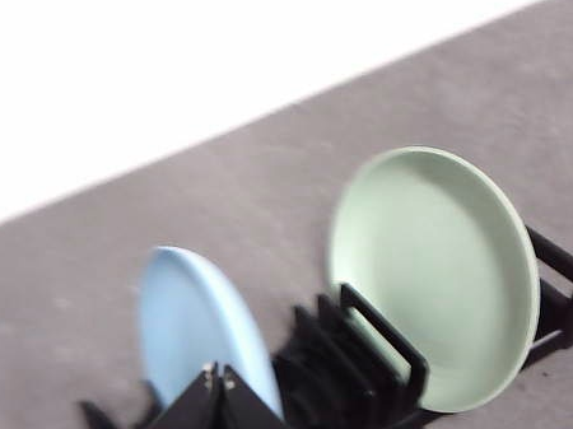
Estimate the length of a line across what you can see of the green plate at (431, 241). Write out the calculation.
Actual span ≈ 19.6 cm
Edge pixels: (363, 166), (517, 372)
Span in the image = √((517 - 363)² + (372 - 166)²) = 257 px
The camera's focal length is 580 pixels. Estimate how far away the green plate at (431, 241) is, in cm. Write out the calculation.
Depth = focal length · actual span / span in the image = 580 · 19.6 / 257 = 44.2 cm
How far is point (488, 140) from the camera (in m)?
0.724
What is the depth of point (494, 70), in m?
0.835
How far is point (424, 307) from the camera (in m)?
0.478
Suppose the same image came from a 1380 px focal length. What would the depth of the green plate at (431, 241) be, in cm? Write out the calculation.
Depth = focal length · actual span / span in the image = 1380 · 19.6 / 257 = 105.2 cm
